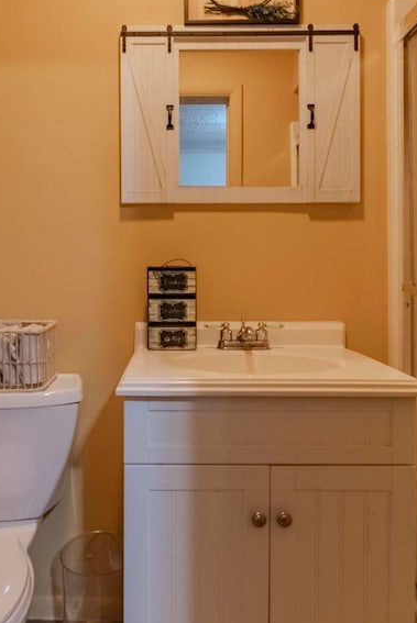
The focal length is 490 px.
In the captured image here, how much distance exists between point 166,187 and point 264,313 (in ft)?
1.64

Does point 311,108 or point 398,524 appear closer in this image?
point 398,524

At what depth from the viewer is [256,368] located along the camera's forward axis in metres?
1.40

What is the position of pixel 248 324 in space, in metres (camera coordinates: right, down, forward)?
(0.12, 0.04, 1.52)

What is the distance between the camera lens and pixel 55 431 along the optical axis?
1.36m

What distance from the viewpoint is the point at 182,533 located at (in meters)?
1.08

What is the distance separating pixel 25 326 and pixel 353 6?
1403mm

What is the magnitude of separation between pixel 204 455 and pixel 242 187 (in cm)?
81

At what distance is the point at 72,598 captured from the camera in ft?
4.92

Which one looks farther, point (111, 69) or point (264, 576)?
point (111, 69)

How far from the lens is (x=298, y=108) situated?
4.84ft

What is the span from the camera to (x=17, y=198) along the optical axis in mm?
1468

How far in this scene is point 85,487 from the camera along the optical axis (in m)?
1.56

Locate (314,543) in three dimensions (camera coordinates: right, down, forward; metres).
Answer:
(0.22, 0.49, 1.09)

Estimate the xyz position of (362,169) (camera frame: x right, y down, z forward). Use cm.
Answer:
(48, -45, 153)

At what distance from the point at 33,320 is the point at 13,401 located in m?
0.29

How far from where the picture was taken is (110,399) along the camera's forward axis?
155 cm

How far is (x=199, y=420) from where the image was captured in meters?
1.07

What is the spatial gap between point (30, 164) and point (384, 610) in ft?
4.84

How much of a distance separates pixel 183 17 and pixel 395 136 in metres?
0.75
